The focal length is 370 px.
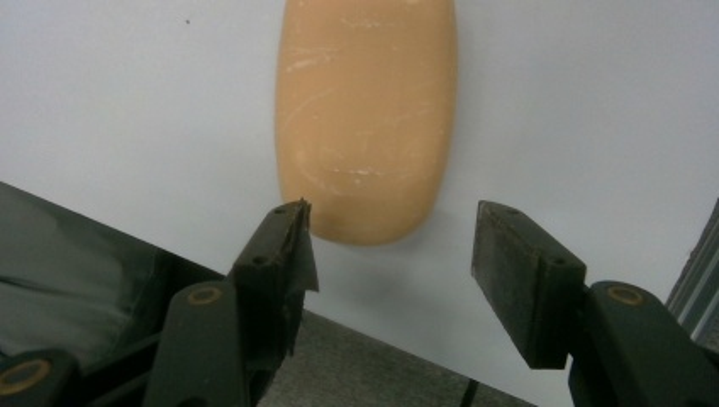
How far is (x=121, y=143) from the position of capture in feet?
0.50

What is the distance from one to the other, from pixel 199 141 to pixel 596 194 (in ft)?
0.52

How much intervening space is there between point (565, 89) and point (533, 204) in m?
0.04

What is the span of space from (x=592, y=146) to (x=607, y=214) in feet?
0.09

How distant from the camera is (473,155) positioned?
0.469 feet

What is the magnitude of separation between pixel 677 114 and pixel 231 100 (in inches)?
6.67

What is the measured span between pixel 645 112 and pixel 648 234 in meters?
0.05

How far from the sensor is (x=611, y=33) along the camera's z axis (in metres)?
0.13

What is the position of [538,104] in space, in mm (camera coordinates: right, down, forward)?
(66, -37, 136)

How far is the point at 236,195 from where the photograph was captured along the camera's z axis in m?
0.15

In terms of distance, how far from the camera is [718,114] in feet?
0.44

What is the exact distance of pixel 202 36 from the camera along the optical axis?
0.14 m

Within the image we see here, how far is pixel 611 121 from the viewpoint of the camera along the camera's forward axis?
135 mm

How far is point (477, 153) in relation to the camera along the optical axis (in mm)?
143

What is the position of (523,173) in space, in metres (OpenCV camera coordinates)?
(0.064, -0.011, 0.143)

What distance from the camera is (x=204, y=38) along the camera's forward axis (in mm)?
143

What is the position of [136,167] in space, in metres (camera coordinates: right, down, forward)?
(-0.093, -0.015, 0.153)

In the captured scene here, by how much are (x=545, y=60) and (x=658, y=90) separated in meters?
0.04
